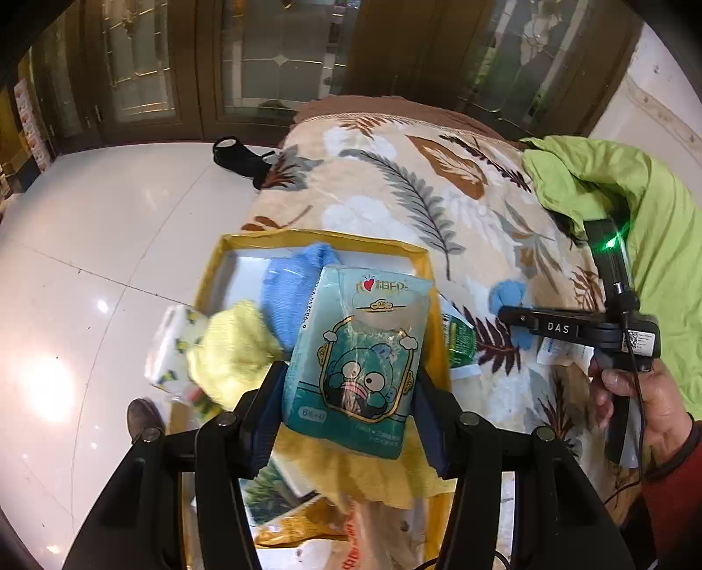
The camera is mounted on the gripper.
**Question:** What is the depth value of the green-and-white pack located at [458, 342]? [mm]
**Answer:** 229 mm

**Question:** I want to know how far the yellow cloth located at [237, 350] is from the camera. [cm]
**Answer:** 13.8 cm

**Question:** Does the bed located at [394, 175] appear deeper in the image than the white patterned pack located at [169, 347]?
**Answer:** yes

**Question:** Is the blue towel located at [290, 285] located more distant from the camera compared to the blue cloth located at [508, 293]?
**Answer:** no

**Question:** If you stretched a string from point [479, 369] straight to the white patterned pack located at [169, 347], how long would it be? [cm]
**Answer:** 25.7 cm

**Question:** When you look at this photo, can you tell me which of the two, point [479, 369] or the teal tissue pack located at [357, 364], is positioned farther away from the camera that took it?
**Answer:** point [479, 369]

